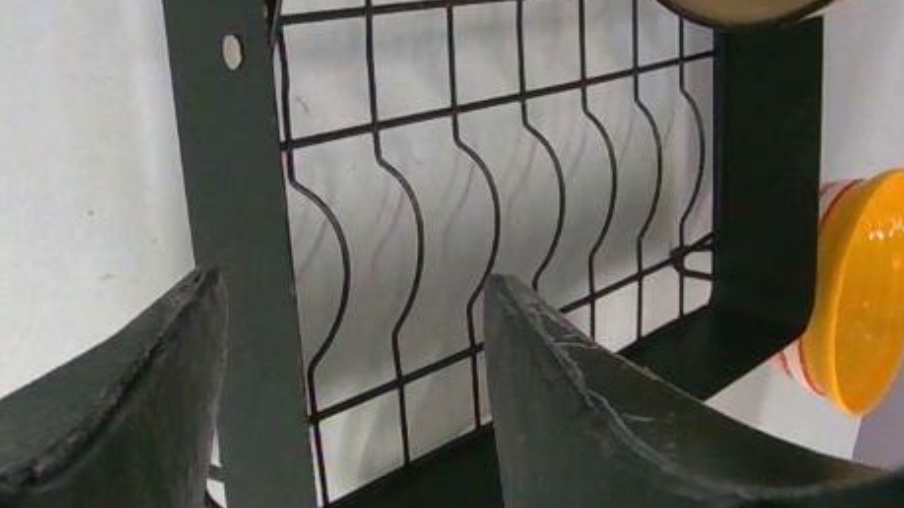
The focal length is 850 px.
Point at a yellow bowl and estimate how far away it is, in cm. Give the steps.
Pixel: (877, 231)
Endpoints: (845, 413), (886, 174)
Apparent span = sqrt((886 - 845)^2 + (413 - 174)^2) = 242 px
True span: about 12.2 cm
Depth = focal length * true span / apparent span = 850 * 12.2 / 242 = 42.9 cm
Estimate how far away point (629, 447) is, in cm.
7.7
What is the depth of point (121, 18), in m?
0.241
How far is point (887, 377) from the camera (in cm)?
45.0
